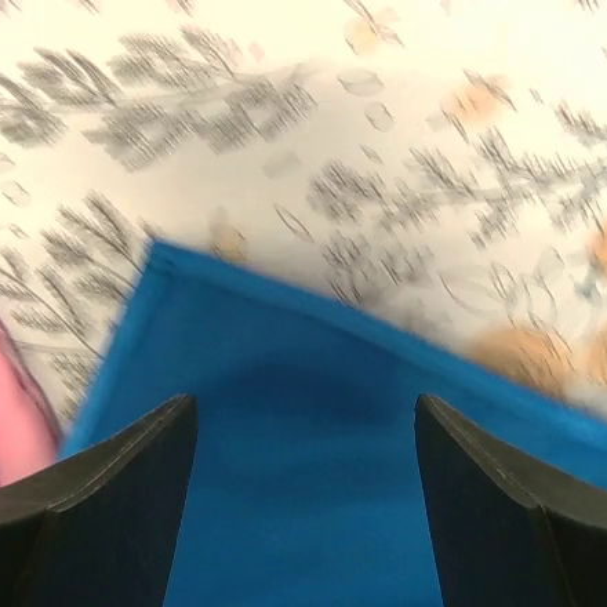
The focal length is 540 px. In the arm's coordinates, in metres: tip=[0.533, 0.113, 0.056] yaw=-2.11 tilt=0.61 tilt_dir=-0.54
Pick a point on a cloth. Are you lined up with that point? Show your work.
Cloth: at (304, 564)
Where the gripper would land if it went straight down: (305, 364)
Error right in the image ≈ 0.000 m
Error up in the image ≈ -0.079 m
Image right, in the arm's axes = (cos(yaw), sin(yaw)) = (cos(-2.11), sin(-2.11)) = (-0.513, -0.858)
Image up, in the arm's axes = (-sin(yaw), cos(yaw)) = (0.858, -0.513)
Move = error right × image right + error up × image up = 0.000 × (-0.513, -0.858) + (-0.079) × (0.858, -0.513) = (-0.068, 0.041) m
New position = tip + move = (0.533, 0.113) + (-0.068, 0.041) = (0.465, 0.154) m
Length of the move = √((-0.068)² + 0.041²) = 0.079 m
Lined up (within 0.02 m)? 0.079 ≥ 0.02, so no
